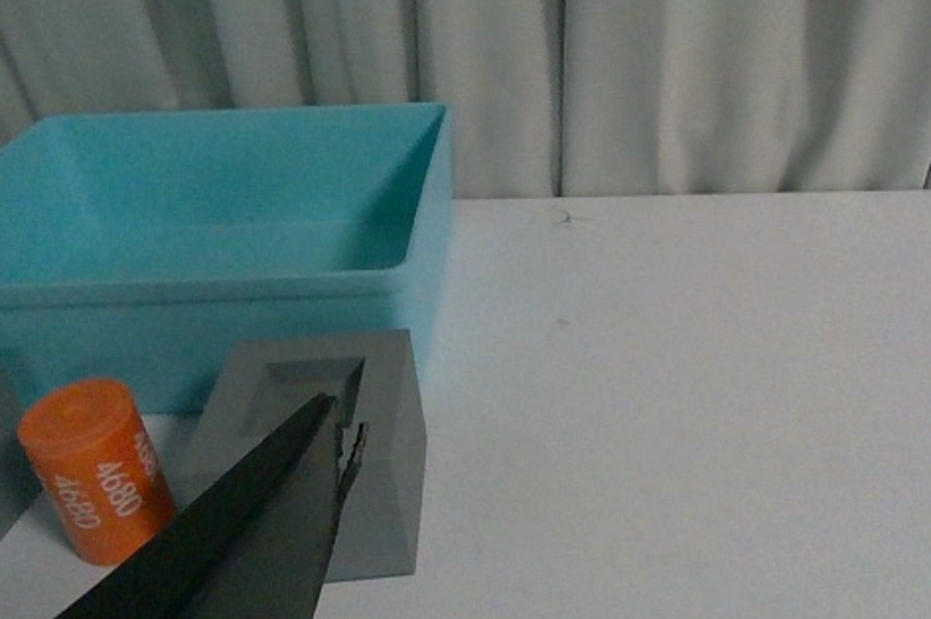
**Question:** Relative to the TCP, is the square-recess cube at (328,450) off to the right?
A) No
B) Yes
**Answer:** A

